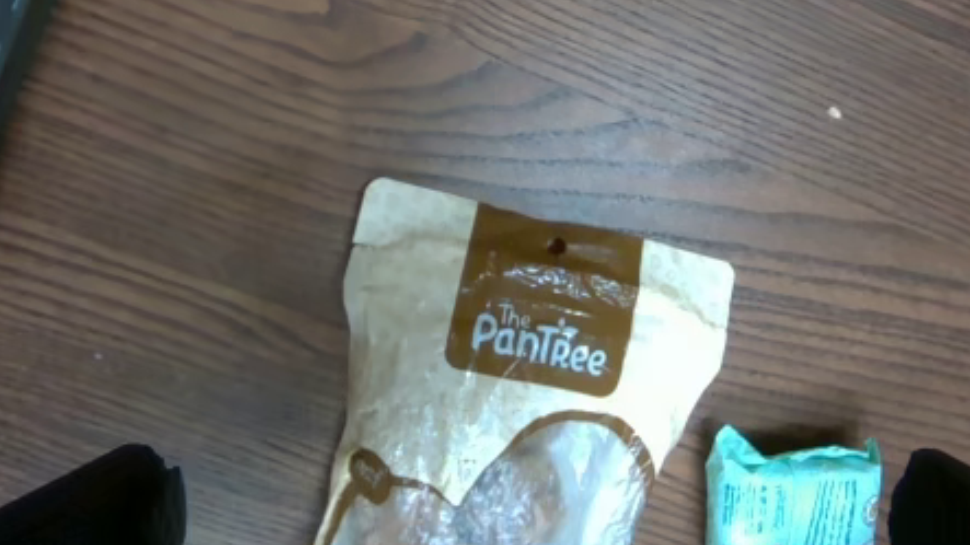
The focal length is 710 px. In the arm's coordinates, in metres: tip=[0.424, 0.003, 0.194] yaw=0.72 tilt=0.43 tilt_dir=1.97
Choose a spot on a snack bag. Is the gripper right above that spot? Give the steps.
Snack bag: pixel (539, 327)
Going straight down, the gripper lands at: (446, 304)
Error right in the image: about 0.035 m
Error up in the image: about -0.008 m
Image right, in the arm's axes = (cos(yaw), sin(yaw)) = (cos(0.72), sin(0.72)) = (0.752, 0.659)
Image up, in the arm's axes = (-sin(yaw), cos(yaw)) = (-0.659, 0.752)
Move = error right * image right + error up * image up = 0.035 * (0.752, 0.659) + (-0.008) * (-0.659, 0.752) = (0.032, 0.017) m
New position = tip + move = (0.424, 0.003) + (0.032, 0.017) = (0.456, 0.020) m
Length of the move = sqrt(0.032^2 + 0.017^2) = 0.036 m
Lined up (within 0.02 m)? 0.036 >= 0.02, so no
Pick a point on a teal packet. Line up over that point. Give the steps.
Teal packet: pixel (791, 502)
Going straight down, the gripper lands at: (446, 304)
Error right in the image: about 0.140 m
Error up in the image: about -0.083 m
Image right, in the arm's axes = (cos(yaw), sin(yaw)) = (cos(0.72), sin(0.72)) = (0.752, 0.659)
Image up, in the arm's axes = (-sin(yaw), cos(yaw)) = (-0.659, 0.752)
Move = error right * image right + error up * image up = 0.140 * (0.752, 0.659) + (-0.083) * (-0.659, 0.752) = (0.160, 0.030) m
New position = tip + move = (0.424, 0.003) + (0.160, 0.030) = (0.584, 0.033) m
Length of the move = sqrt(0.160^2 + 0.030^2) = 0.163 m
Already lined up (within 0.02 m)? 0.163 >= 0.02, so no
